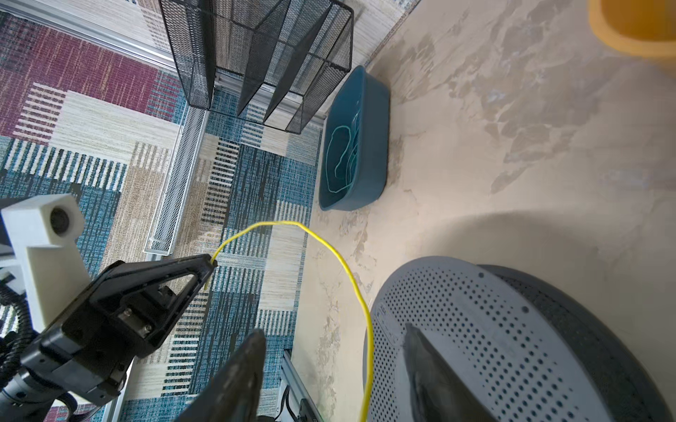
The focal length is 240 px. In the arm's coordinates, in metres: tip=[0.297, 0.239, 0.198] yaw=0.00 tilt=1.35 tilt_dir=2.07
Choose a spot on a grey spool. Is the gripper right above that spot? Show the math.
Grey spool: at (519, 347)
Where the gripper would land: (512, 349)
Offset right in the image: about 0.005 m
Offset up in the image: about 0.000 m
Image right, in the arm's axes = (cos(yaw), sin(yaw)) = (cos(0.00), sin(0.00)) = (1.000, 0.000)
Image up, in the arm's axes = (-sin(yaw), cos(yaw)) = (0.000, 1.000)
Move = offset right * image right + offset up * image up = 0.005 * (1.000, 0.000) + 0.000 * (0.000, 1.000) = (0.005, 0.000) m
Target = tip + move = (0.297, 0.239) + (0.005, 0.000) = (0.302, 0.239) m
Length of the move = sqrt(0.005^2 + 0.000^2) = 0.005 m
Lined up (within 0.02 m)? 0.005 < 0.02, so yes
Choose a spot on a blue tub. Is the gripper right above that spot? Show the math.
Blue tub: at (362, 170)
Where the gripper would land: (512, 349)
Offset right in the image: about -0.135 m
Offset up in the image: about 0.232 m
Image right, in the arm's axes = (cos(yaw), sin(yaw)) = (cos(0.00), sin(0.00)) = (1.000, 0.000)
Image up, in the arm's axes = (-sin(yaw), cos(yaw)) = (0.000, 1.000)
Move = offset right * image right + offset up * image up = -0.135 * (1.000, 0.000) + 0.232 * (0.000, 1.000) = (-0.135, 0.232) m
Target = tip + move = (0.297, 0.239) + (-0.135, 0.232) = (0.162, 0.471) m
Length of the move = sqrt((-0.135)^2 + 0.232^2) = 0.268 m
Lined up (within 0.02 m)? 0.268 >= 0.02, so no
